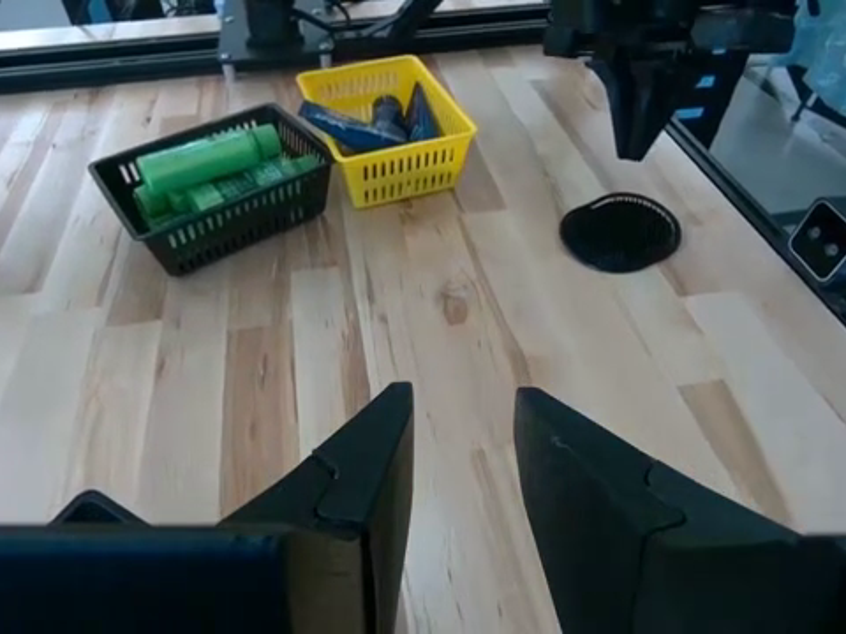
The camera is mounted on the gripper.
**Question:** For the yellow basket at (409, 169), what's the left/right correction for the gripper? Roughly is fine.
**Answer:** 16 millimeters to the left

**Question:** The black basket at (198, 238) on the left side of the tool? True or false?
**Answer:** true

**Question:** Please say if the black round disc is on the left or right of the tool.
**Answer:** right

**Question:** What is the depth gap between the gripper fingertips and the black round disc, along the approach direction only? Roughly is fine.
**Answer:** 333 millimeters

**Question:** To have my jaws aim straight at the yellow basket at (409, 169), which way in my camera view: up or down?
**Answer:** up

